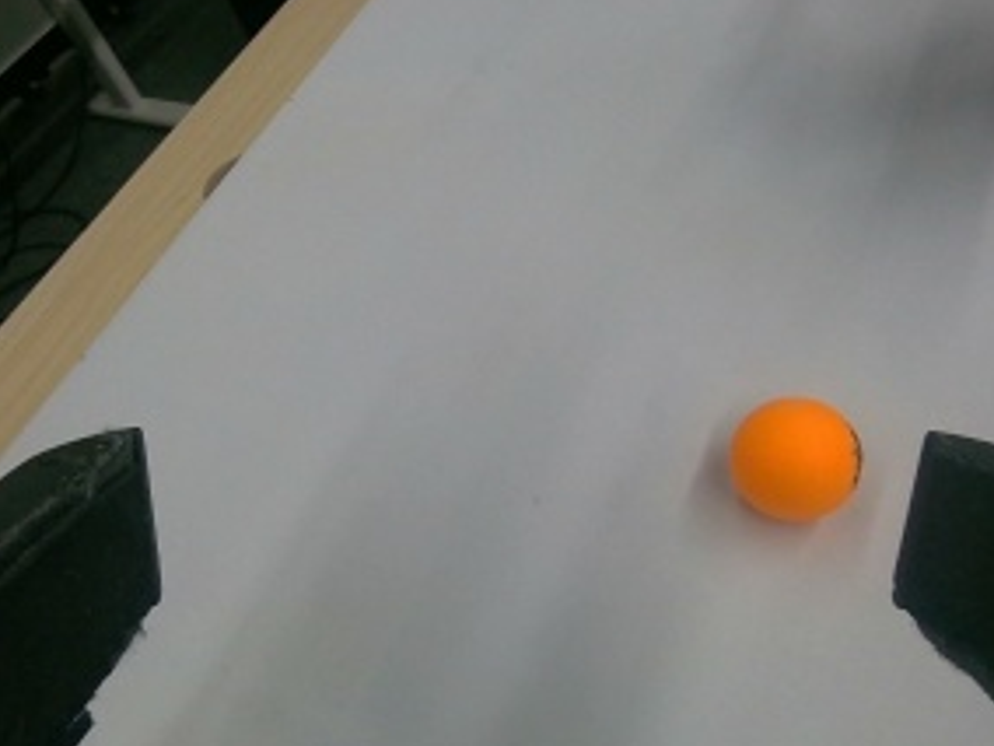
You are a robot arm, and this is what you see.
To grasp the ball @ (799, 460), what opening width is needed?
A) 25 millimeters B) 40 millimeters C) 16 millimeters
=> B
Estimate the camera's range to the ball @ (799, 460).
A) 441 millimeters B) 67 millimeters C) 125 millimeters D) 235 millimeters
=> D
